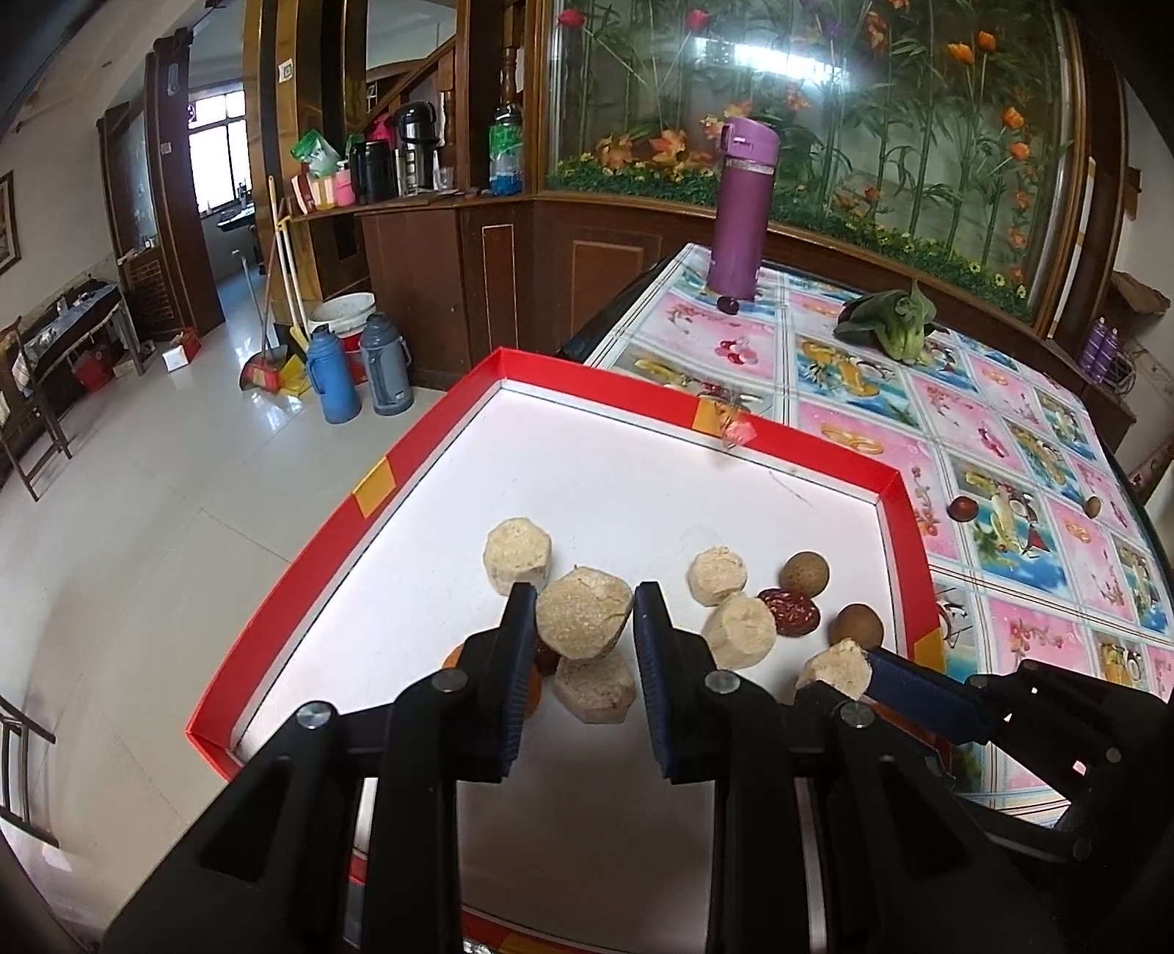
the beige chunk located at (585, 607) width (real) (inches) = 0.9
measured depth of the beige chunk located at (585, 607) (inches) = 4.5
